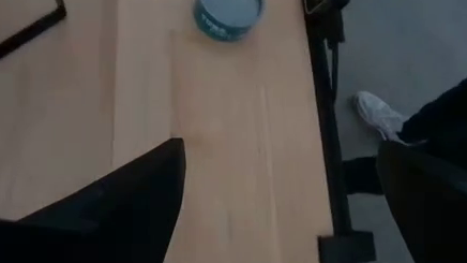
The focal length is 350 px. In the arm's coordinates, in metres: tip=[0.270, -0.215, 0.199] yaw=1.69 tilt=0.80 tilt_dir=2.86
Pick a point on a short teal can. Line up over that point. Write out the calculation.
Short teal can: pixel (229, 1)
Where the gripper would land: (177, 205)
Gap right in the picture ≈ 0.029 m
Gap up in the picture ≈ 0.182 m
Picture right, in the arm's axes = (cos(yaw), sin(yaw)) = (cos(1.69), sin(1.69)) = (-0.119, 0.993)
Picture up, in the arm's axes = (-sin(yaw), cos(yaw)) = (-0.993, -0.119)
Move = gap right * picture right + gap up * picture up = 0.029 * (-0.119, 0.993) + 0.182 * (-0.993, -0.119) = (-0.184, 0.007) m
Target = tip + move = (0.270, -0.215) + (-0.184, 0.007) = (0.086, -0.208) m
Length of the move = sqrt((-0.184)^2 + 0.007^2) = 0.184 m
Already lined up (within 0.02 m)? 0.184 >= 0.02, so no
